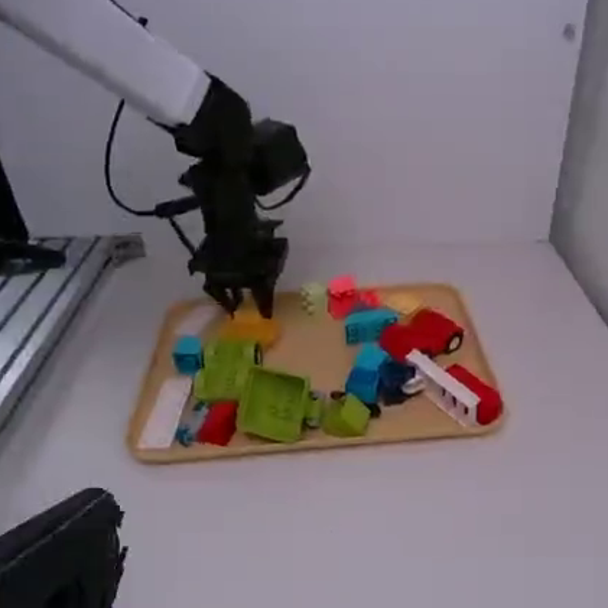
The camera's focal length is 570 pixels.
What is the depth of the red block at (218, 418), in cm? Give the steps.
Actual span: about 4.2 cm
Edges: (214, 444), (221, 401)
Span in pixels = sqrt((221 - 214)^2 + (444 - 401)^2) = 44 px
Distance from the camera = focal length * actual span / span in pixels = 570 * 4.2 / 44 = 54.4 cm
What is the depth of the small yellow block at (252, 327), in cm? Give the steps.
Actual span: about 6.8 cm
Edges: (225, 320), (279, 334)
Span in pixels = sqrt((279 - 225)^2 + (334 - 320)^2) = 56 px
Distance from the camera = focal length * actual span / span in pixels = 570 * 6.8 / 56 = 69.2 cm
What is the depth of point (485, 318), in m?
0.732
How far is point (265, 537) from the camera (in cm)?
47.4
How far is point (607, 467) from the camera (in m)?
0.537
